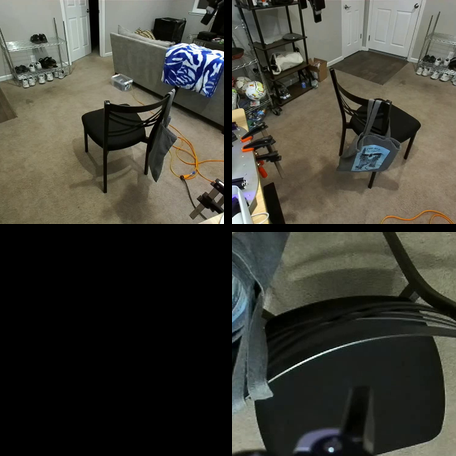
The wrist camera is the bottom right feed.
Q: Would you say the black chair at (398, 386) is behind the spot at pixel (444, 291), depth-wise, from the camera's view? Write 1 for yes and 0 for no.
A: 0
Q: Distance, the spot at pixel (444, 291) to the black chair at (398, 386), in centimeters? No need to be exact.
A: 55 centimeters.
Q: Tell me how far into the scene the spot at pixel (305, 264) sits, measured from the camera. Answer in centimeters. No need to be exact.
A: 138 centimeters.
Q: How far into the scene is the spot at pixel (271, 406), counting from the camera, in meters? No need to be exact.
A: 1.04 meters.
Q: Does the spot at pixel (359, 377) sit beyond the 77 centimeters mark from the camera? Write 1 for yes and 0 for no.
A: 1
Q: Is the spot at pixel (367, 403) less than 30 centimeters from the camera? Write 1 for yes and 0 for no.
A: 1
